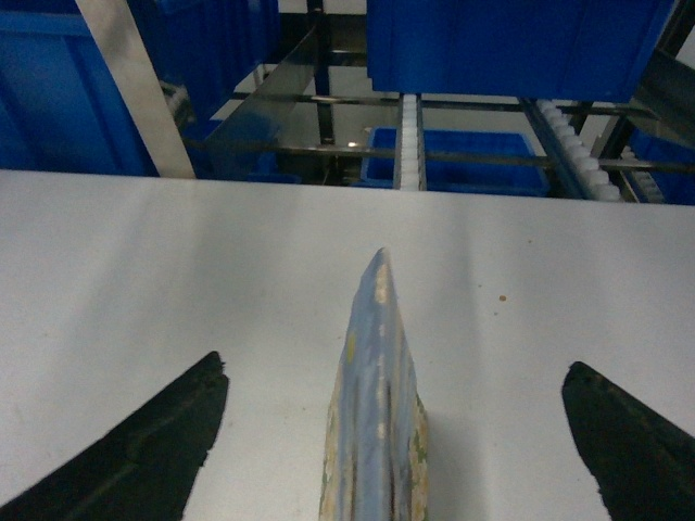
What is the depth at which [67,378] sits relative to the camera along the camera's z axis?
29.0 centimetres

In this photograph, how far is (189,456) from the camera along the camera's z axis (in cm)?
8.5

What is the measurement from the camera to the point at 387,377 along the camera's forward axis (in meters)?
0.116

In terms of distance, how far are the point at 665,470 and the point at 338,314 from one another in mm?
251

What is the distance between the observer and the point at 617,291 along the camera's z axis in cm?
31.9

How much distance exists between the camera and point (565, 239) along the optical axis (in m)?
0.350

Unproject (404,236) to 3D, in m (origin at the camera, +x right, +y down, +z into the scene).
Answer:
(0.039, -0.029, 0.358)

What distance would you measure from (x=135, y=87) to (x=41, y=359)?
0.708 ft

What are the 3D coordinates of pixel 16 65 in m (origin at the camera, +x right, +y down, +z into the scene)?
(-0.327, -0.198, 0.416)

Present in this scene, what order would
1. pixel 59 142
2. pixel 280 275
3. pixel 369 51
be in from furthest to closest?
pixel 369 51, pixel 59 142, pixel 280 275

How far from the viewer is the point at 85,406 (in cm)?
27.8

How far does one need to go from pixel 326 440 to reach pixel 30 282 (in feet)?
0.888

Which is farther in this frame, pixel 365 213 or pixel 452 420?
pixel 365 213

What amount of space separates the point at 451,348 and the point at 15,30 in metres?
0.472

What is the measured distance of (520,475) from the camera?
0.242 m

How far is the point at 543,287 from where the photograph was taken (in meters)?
0.323

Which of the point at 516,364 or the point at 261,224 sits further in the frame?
the point at 261,224

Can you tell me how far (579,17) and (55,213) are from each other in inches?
28.49

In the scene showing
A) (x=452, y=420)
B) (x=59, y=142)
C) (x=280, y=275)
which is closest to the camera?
(x=452, y=420)

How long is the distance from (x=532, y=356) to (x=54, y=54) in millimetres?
490

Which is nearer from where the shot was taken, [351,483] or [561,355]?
[351,483]

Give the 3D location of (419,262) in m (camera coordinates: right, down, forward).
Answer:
(0.049, -0.007, 0.340)

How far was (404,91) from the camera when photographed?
742mm
